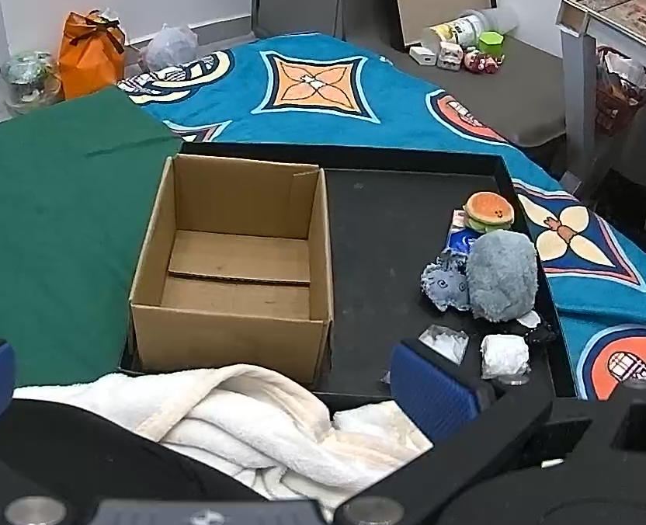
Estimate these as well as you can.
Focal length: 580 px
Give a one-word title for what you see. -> Tabletop
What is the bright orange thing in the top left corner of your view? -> An orange bag tied with black
depth from camera for the surface at <175, 250>
Use millimeters. Tell me briefly. -> Maybe 593 millimetres.
In terms of depth, which comes first from the camera: the blue patterned cover seen at <367, 92> or the black tray seen at <390, 232>? Answer in a sentence. -> The black tray is closest.
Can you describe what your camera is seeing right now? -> An open, empty cardboard box sits in a black tray beside a small pile of soft toys and other items, on a surface covered with green and patterned blue cloth, with a crumpled cream blanket in front.
